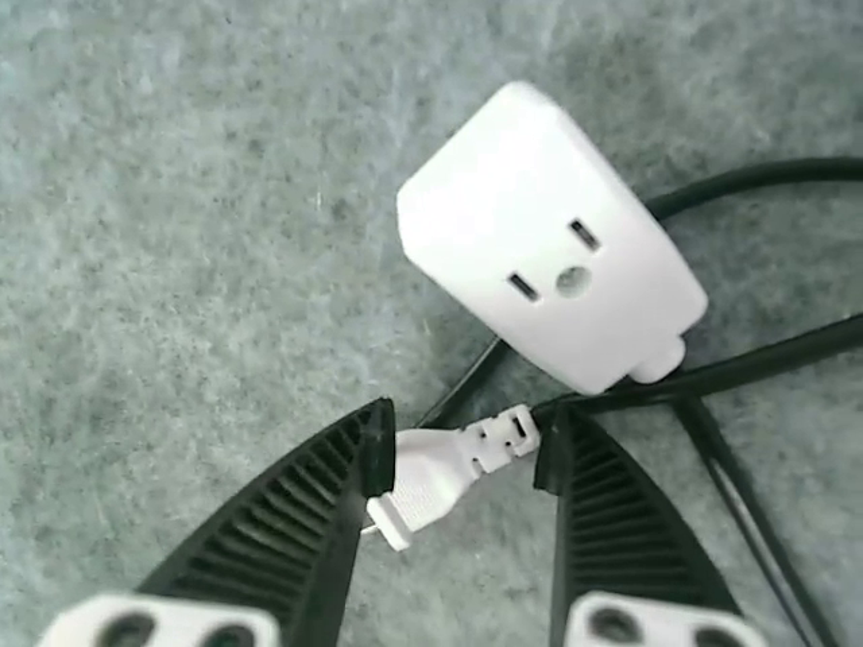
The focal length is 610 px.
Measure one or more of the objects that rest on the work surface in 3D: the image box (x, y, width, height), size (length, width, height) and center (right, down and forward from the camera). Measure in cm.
white power plug: [398, 82, 310, 312], [5.0, 3.0, 3.7], [2.3, -1.0, 10.4] cm

